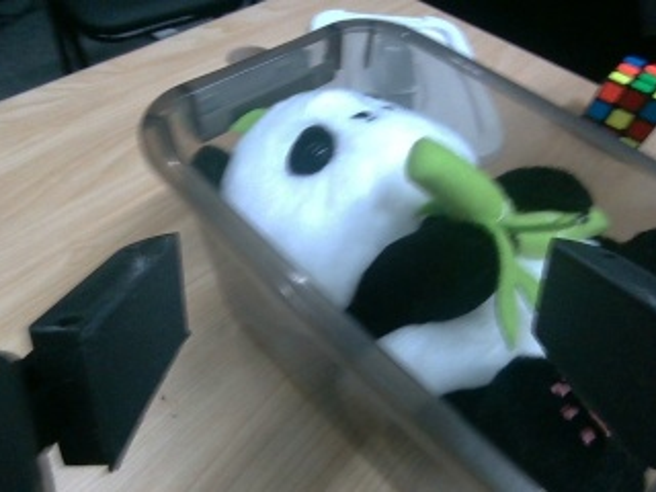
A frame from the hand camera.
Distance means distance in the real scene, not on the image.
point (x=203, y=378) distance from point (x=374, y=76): 19.8 centimeters
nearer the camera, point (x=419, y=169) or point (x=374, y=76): point (x=419, y=169)
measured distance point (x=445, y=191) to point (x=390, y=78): 13.0 centimeters
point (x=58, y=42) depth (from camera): 92.7 centimeters
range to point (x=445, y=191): 15.2 centimeters
